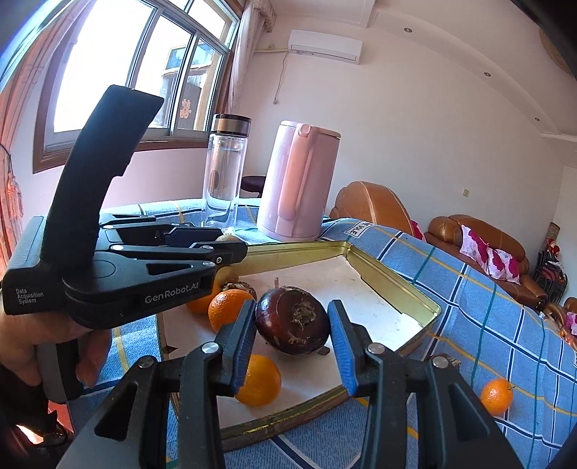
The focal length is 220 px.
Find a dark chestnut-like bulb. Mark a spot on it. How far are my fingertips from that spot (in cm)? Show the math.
Where the fingertips would meet: pixel (293, 309), depth ≈ 12.9 cm
Dark chestnut-like bulb: pixel (291, 318), depth ≈ 10.3 cm
Ahead = object depth − fingertip depth = 10.3 − 12.9 = -2.6 cm
Right of the fingertips ≈ -0.1 cm
Down from the fingertips ≈ -0.3 cm
Total distance = √(ahead² + right² + down²) = √((-2.6)² + (-0.1)² + (-0.3)²) = 2.6 cm
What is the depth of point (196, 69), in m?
1.398
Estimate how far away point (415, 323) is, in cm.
24.7
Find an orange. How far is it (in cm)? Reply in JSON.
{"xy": [263, 383], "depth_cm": 12.4}
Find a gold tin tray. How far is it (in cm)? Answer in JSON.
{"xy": [263, 258], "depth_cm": 28.9}
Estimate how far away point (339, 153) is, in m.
2.238
